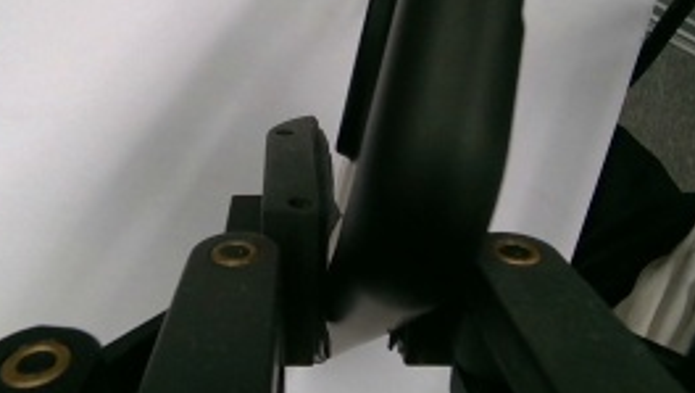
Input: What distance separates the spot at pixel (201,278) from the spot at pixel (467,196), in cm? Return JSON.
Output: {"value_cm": 3.4}
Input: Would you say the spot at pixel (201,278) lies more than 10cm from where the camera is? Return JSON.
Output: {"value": false}
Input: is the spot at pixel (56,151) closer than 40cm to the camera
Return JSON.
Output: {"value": true}
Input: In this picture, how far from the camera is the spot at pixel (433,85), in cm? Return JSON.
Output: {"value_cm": 6.1}
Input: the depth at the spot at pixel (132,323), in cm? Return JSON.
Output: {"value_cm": 20.1}
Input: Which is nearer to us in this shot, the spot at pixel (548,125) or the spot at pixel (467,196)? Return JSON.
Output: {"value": "spot at pixel (467,196)"}
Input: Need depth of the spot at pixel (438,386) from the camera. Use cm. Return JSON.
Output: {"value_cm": 21.6}
